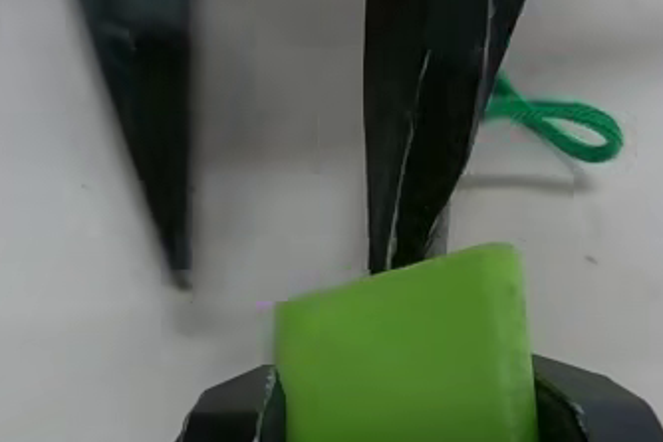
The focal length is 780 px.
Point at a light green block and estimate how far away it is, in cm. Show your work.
Pixel: (405, 363)
Edges: (286, 400), (530, 377)
Span in the image = √((530 - 286)² + (400 - 377)²) = 245 px
Physical span ≈ 2.7 cm
Depth = focal length · physical span / span in the image = 780 · 2.7 / 245 = 8.6 cm
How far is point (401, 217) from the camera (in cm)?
10.1
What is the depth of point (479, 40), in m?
0.09
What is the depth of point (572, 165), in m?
0.12
